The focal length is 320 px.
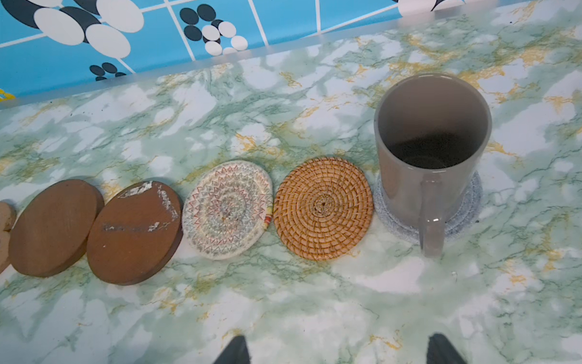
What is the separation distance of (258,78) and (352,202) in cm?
22.2

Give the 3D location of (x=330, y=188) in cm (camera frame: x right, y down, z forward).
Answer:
(4.5, 0.7, 34.1)

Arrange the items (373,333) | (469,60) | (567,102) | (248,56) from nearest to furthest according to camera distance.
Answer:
(373,333) < (567,102) < (469,60) < (248,56)

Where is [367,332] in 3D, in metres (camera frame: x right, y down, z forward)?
(0.069, 0.124, 0.281)

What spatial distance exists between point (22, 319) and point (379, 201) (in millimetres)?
396

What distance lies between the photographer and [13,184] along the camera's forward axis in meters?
0.488

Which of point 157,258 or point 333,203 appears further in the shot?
point 157,258

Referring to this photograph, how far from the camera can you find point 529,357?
0.778 ft

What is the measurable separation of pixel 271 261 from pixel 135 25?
1.245ft

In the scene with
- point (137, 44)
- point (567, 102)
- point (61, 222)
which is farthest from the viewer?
point (137, 44)

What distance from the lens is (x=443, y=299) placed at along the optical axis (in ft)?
0.893

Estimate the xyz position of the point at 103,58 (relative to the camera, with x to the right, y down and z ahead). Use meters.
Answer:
(-0.285, -0.181, 0.537)

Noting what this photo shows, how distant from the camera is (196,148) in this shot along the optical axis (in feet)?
1.394

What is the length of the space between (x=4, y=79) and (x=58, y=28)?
160mm

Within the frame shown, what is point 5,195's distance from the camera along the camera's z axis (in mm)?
483

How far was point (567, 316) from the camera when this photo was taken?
239 millimetres

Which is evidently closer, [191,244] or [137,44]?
[191,244]

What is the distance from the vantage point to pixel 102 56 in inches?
21.06

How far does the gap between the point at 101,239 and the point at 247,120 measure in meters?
0.204

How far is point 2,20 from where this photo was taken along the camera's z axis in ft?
1.614

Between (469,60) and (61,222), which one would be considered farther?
(61,222)

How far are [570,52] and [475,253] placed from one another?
10.30 inches

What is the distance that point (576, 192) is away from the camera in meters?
0.270
